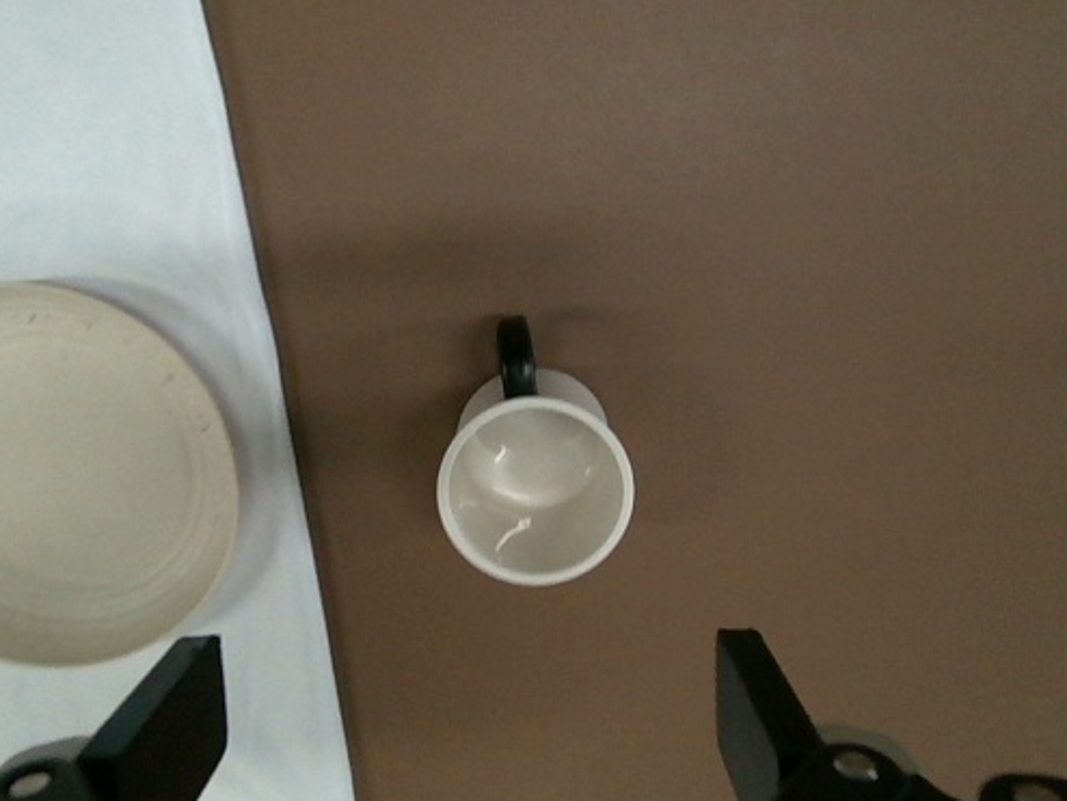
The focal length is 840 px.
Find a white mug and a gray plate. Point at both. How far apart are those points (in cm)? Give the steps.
White mug: at (536, 491), depth ≈ 49.0 cm
Gray plate: at (31, 469), depth ≈ 48.8 cm
Gap in the image plane ≈ 29.7 cm
Depth gap = 49.0 − 48.8 = 0.2 cm
Total distance = √(gap in the image plane² + depth gap²) = √(29.7² + 0.2²) = 29.7 cm
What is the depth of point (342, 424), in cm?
49.2
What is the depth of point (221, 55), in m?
0.449
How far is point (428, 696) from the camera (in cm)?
52.8
